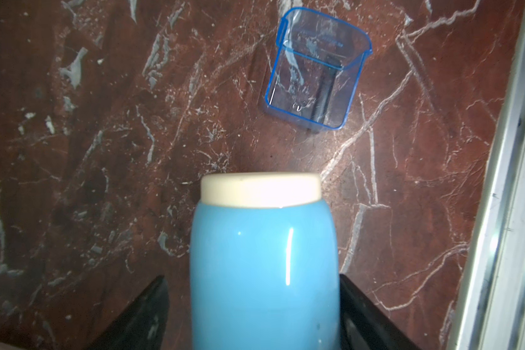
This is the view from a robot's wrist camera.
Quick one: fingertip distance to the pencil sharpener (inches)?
About 1.6 inches
